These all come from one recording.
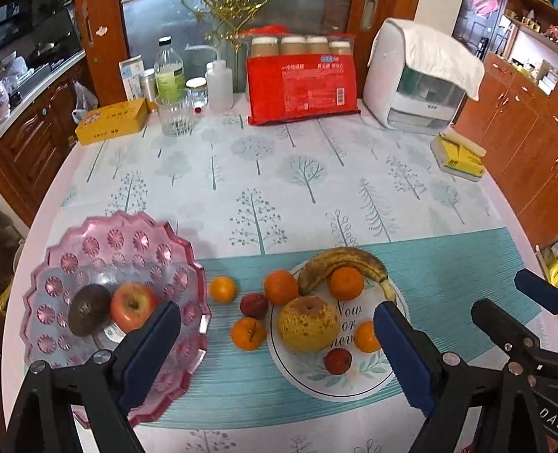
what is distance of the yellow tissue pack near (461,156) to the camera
50.0 centimetres.
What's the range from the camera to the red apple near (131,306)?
24.6 centimetres.
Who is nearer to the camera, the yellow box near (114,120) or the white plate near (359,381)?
The white plate.
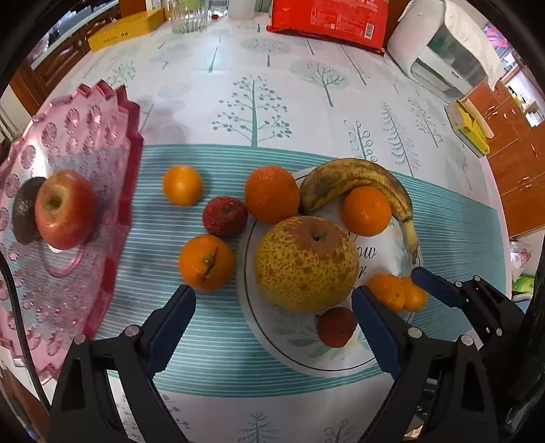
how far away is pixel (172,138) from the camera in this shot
18.3 centimetres.
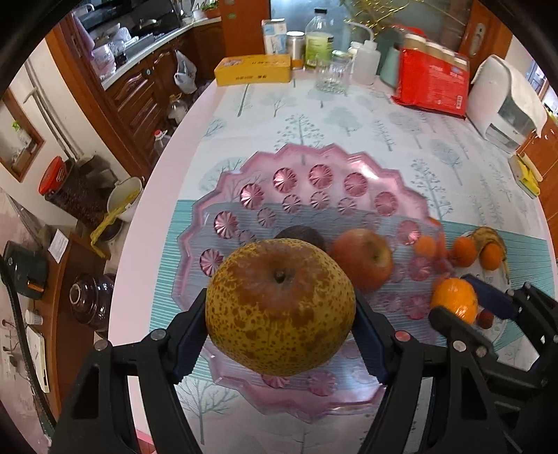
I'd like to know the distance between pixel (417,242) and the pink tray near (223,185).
22.4 centimetres.
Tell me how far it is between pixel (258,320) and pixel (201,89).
203.4 centimetres.
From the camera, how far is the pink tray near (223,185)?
21.9 centimetres.
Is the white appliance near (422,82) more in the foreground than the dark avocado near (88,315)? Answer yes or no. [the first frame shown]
No.
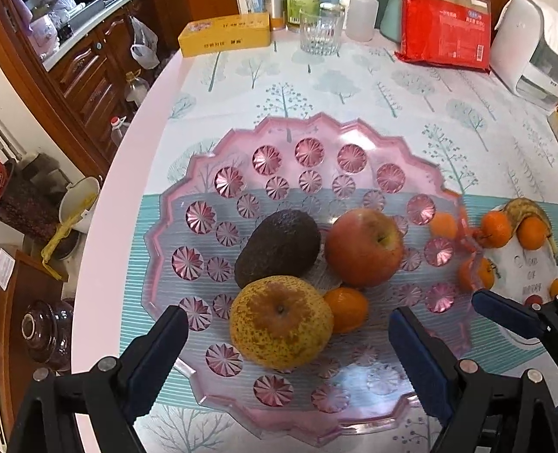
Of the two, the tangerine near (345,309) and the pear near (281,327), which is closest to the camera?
The pear.
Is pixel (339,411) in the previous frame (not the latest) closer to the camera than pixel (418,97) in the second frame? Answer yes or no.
Yes.
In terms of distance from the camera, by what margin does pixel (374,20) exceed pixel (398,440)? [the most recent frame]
25.1 centimetres.
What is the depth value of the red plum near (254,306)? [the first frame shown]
30.0 centimetres.
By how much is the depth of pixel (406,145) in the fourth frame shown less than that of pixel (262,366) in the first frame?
4.8 centimetres.
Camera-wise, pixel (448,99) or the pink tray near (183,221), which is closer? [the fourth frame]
The pink tray near (183,221).
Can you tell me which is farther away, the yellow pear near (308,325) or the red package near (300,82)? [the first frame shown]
The red package.
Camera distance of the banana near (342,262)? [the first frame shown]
34.0 centimetres.
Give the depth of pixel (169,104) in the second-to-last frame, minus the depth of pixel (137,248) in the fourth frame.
93.5 centimetres.
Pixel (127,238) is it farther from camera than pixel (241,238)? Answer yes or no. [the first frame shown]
No.
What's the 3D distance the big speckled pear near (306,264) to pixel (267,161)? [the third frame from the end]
11.7 centimetres.
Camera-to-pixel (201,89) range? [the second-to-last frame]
147.2 centimetres.
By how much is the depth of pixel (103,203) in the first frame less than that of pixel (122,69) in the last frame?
77.7 centimetres.
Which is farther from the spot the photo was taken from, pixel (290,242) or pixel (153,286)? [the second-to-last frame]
Pixel (153,286).
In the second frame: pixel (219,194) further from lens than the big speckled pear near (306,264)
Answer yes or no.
Yes.
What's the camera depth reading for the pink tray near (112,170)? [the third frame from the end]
13.1 centimetres.
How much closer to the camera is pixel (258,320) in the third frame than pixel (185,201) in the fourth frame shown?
15.2 centimetres.
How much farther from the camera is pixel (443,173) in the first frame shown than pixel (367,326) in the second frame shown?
44.4 centimetres.
